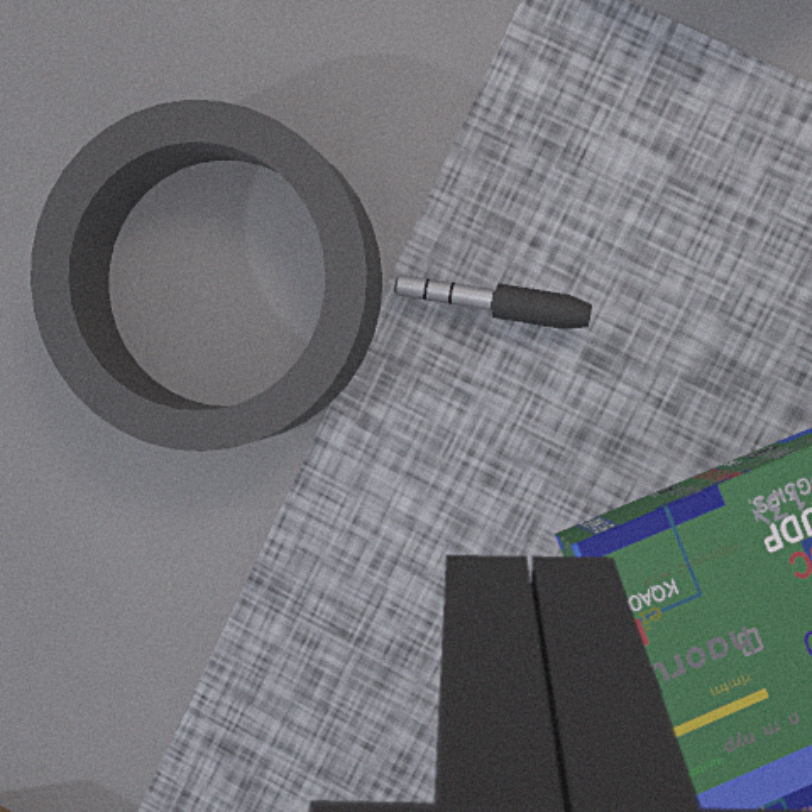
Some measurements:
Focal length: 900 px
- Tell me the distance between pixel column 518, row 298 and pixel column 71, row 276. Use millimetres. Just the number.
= 130
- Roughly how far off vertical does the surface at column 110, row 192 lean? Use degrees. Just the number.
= 0
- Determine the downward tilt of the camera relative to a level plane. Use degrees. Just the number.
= 80
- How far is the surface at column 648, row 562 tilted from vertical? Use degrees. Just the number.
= 79
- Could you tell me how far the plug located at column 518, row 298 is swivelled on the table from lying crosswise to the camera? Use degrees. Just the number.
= 9
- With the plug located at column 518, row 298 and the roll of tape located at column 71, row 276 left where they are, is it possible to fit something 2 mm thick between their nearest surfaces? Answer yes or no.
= yes
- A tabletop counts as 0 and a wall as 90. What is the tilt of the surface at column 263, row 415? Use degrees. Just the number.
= 0
